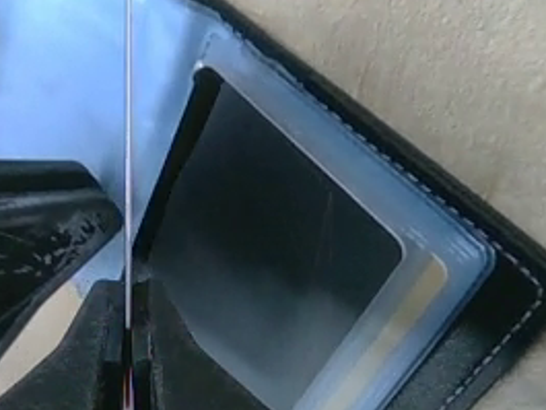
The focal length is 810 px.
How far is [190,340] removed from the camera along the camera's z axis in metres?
0.111

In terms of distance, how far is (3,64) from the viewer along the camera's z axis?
20.9 centimetres

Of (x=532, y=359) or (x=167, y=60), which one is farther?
(x=167, y=60)

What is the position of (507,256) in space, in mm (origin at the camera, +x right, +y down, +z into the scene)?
(36, 8, 136)

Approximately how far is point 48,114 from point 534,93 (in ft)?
0.399

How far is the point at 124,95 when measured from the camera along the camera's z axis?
182 millimetres

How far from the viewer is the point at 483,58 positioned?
134mm

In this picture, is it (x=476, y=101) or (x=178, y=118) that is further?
(x=178, y=118)

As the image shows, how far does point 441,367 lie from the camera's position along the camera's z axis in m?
0.150

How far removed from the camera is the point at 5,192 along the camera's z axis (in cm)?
17.9

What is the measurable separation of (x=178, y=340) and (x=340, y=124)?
0.181 feet

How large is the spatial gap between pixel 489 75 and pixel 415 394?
0.060 metres

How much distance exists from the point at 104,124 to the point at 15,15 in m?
0.038

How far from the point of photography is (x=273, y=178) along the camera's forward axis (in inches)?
6.07

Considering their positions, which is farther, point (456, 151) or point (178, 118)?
point (178, 118)

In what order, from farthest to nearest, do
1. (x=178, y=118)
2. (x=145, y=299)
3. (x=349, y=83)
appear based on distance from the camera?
(x=178, y=118)
(x=349, y=83)
(x=145, y=299)

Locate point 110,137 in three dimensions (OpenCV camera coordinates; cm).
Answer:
(-3.9, -1.6, 19.1)

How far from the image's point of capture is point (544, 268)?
0.438ft

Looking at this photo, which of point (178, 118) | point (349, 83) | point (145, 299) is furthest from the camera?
point (178, 118)

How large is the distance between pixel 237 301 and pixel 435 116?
57 millimetres

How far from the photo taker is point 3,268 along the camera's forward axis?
0.576 ft

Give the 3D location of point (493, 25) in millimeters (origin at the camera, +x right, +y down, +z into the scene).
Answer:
(33, -27, 131)
